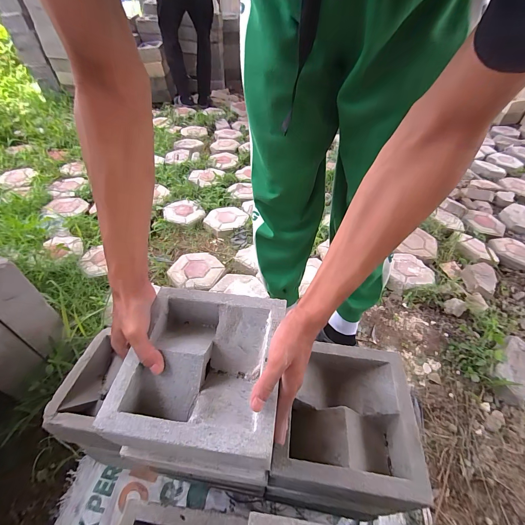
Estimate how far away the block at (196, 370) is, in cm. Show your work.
Endpoints: (93, 421), (273, 442)
True size ≈ 24.6 cm
Apparent size = √((273 - 93)² + (442 - 421)²) = 181 px
Focal length ≈ 280 px
Depth = focal length × true size / apparent size = 280 × 24.6 / 181 = 38.1 cm
